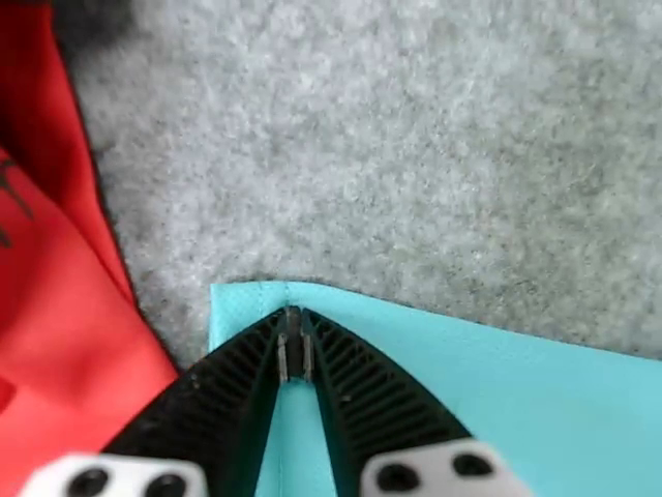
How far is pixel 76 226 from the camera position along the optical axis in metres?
0.109

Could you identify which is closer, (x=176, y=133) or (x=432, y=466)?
(x=432, y=466)

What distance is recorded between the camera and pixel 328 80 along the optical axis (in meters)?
0.115

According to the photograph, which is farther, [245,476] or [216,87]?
[216,87]

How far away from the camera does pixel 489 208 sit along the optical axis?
12.2 cm

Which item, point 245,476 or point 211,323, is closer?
point 245,476

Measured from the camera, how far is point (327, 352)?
0.350ft

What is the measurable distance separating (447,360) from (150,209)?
8.6 centimetres

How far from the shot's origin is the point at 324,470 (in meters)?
0.126

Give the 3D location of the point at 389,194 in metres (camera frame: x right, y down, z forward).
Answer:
(0.018, -0.012, 0.120)

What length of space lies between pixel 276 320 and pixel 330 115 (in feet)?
0.173

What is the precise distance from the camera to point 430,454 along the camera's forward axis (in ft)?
0.252

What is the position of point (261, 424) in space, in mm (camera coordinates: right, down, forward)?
(-12, 39, 102)

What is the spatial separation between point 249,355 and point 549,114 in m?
0.096

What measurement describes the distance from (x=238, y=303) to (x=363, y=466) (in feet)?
0.183

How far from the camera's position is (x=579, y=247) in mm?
126

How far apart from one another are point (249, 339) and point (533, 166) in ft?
0.275

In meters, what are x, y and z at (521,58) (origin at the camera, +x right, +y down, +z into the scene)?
(0.051, -0.046, 0.118)

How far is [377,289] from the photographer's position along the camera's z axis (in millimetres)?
123

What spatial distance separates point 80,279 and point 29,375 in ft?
0.069

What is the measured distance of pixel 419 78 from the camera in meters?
0.116
